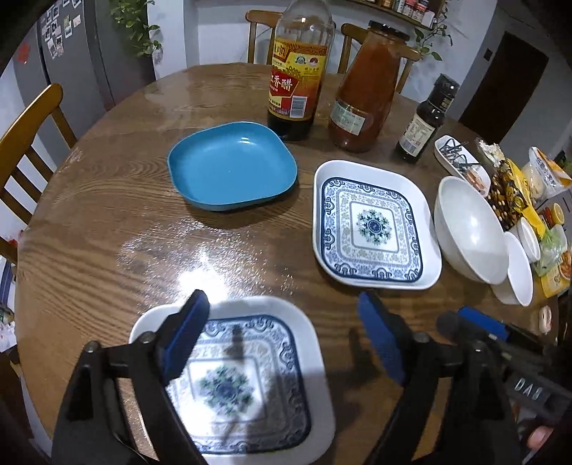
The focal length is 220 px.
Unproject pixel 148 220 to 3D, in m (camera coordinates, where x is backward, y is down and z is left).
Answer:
(-0.197, -0.014, 0.146)

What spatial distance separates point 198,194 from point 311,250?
12.9cm

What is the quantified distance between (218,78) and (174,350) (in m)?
0.510

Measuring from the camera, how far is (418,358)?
6.0cm

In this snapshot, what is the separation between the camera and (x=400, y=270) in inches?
7.98

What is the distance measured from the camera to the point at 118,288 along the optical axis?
158 mm

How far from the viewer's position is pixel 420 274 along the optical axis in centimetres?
20.2

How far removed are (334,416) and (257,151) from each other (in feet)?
0.947

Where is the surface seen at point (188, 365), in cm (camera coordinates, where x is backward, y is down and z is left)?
(-13.8, 10.4, 7.8)

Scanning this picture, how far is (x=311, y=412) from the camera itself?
0.435 feet

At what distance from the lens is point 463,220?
23.0 centimetres

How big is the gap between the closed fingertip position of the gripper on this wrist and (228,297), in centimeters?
6.5

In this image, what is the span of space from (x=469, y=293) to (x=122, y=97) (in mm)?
1483

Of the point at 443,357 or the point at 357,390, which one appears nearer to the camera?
the point at 443,357

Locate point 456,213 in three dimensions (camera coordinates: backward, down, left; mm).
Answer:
(-228, -28, -226)

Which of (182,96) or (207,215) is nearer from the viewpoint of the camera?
(207,215)

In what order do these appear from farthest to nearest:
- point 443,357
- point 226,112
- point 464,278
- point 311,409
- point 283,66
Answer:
point 226,112, point 464,278, point 283,66, point 311,409, point 443,357

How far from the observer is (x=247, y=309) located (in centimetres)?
16.4

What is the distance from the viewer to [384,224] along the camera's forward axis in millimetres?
228

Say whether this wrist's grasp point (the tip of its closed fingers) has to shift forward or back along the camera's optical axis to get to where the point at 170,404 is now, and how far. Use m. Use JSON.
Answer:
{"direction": "back", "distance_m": 0.086}

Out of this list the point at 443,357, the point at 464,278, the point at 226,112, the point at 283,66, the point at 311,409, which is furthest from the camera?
the point at 226,112

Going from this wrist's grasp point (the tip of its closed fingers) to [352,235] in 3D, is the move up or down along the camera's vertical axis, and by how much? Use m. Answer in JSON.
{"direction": "up", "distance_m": 0.034}

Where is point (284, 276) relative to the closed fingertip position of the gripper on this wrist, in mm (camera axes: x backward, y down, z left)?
(-58, 2, 2)

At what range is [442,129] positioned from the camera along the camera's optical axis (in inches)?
16.52

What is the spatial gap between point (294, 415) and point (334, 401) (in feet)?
0.115

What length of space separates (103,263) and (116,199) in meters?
0.083
